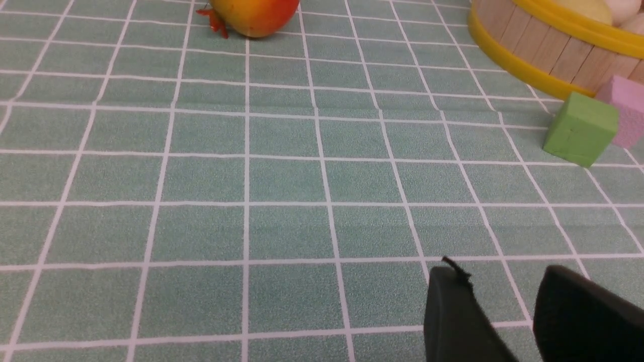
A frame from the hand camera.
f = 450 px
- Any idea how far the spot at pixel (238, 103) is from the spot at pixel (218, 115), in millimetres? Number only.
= 20
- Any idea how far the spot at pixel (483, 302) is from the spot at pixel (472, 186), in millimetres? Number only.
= 84
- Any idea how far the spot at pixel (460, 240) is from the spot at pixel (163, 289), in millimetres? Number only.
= 162
